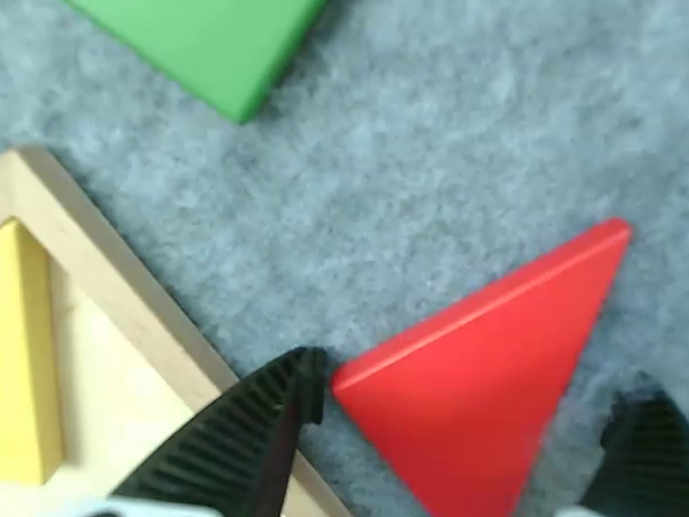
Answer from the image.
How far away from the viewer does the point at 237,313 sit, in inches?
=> approx. 4.5 inches
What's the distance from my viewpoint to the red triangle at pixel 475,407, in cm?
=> approx. 10.7 centimetres
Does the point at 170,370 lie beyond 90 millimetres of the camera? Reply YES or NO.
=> YES
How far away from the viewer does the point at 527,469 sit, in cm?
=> approx. 11.3 centimetres
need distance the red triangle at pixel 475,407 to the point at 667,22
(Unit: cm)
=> approx. 8.1 centimetres
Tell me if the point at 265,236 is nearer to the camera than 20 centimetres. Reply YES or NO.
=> YES
